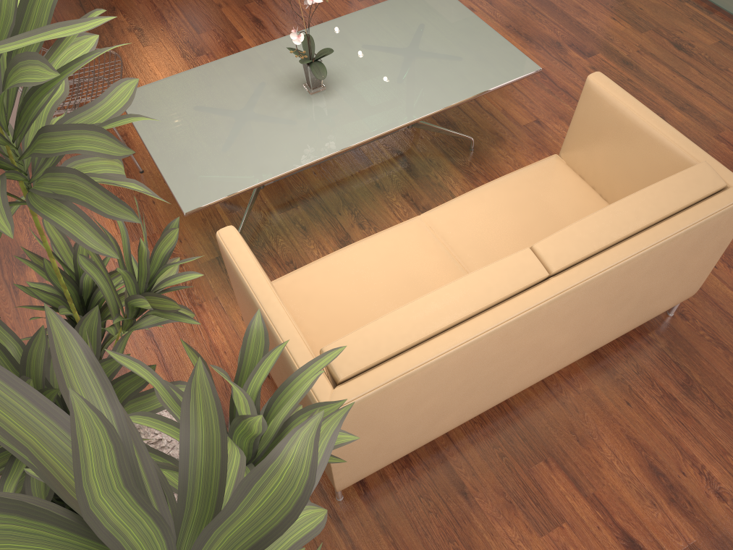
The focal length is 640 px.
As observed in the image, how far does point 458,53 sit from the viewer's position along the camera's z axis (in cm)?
334

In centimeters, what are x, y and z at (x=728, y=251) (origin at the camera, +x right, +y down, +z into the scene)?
(179, -11, 321)

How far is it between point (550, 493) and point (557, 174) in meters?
1.42

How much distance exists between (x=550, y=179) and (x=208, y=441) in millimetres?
2483

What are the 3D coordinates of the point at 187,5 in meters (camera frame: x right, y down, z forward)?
(-1.29, -1.92, 4.79)

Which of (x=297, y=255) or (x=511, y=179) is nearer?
(x=511, y=179)

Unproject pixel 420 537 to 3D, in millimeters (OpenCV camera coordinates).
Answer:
(208, 1005, 2369)

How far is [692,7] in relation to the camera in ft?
14.9

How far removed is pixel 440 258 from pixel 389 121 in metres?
0.75

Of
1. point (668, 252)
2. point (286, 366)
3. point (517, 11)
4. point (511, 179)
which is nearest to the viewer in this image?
point (286, 366)

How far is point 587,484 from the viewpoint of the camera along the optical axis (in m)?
2.48

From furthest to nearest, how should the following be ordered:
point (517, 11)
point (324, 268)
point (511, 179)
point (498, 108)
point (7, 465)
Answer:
point (517, 11), point (498, 108), point (511, 179), point (324, 268), point (7, 465)

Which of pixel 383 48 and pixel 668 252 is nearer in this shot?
pixel 668 252

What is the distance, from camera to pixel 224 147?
2950 mm

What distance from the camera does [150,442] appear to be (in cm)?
235

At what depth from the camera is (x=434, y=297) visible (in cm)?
205

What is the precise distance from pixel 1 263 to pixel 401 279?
214 centimetres

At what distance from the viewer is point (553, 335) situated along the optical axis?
7.53 ft

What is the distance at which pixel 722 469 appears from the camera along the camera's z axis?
8.22 feet

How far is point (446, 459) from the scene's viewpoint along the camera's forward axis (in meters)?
2.56

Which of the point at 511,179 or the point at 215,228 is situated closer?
the point at 511,179

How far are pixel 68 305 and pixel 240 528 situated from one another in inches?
56.0

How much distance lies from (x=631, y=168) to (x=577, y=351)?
806 millimetres
